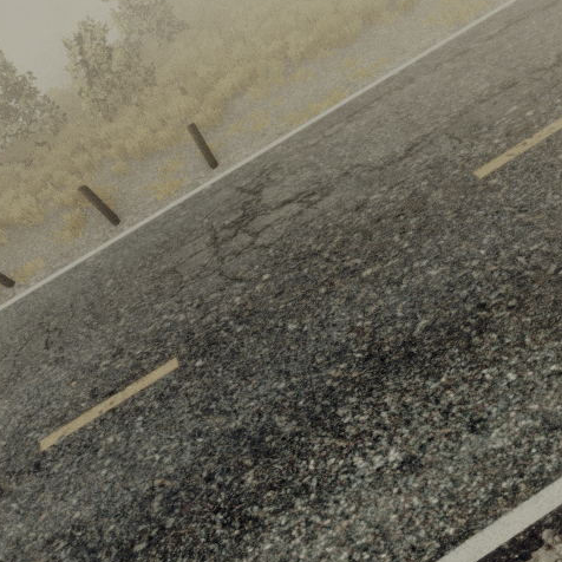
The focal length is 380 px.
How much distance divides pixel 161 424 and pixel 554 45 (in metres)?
9.02

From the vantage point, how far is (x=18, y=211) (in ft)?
30.0

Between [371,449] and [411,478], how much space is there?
19.3 inches

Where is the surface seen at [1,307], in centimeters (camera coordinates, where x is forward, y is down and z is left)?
(791, 56, 549)

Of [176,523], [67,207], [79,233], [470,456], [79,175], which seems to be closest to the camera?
[470,456]

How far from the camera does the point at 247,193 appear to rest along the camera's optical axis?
726 cm

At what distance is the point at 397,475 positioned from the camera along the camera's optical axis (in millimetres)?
3744

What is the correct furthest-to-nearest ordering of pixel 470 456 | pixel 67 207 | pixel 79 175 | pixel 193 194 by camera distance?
pixel 79 175 > pixel 67 207 > pixel 193 194 > pixel 470 456

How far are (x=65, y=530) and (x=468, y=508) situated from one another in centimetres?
466

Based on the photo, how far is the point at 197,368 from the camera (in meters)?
5.29

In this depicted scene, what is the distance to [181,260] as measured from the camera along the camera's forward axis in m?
6.77

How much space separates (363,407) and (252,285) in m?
2.53

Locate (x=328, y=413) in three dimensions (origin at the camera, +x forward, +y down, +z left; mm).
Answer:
(4321, 1569, -578)

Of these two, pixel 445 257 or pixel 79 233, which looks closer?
pixel 445 257

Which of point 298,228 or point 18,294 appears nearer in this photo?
point 298,228

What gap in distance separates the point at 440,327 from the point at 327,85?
267 inches

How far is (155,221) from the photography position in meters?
7.82

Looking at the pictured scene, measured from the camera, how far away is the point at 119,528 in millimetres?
4410

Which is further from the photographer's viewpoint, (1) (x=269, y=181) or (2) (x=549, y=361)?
(1) (x=269, y=181)

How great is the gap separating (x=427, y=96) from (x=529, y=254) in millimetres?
4002

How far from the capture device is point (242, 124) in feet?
29.7

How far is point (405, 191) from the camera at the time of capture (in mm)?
5846

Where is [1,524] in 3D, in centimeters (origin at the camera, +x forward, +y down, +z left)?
(496, 315, 357)
